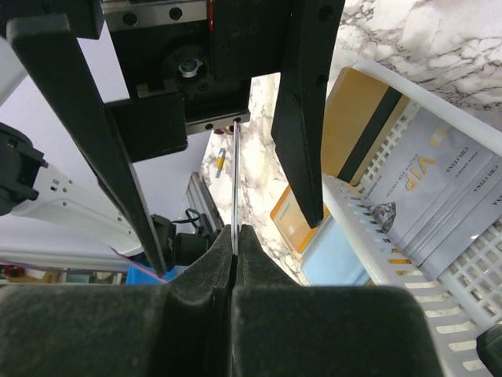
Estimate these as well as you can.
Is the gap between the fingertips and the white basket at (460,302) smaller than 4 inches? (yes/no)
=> no
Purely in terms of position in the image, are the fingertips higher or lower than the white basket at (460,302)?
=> higher
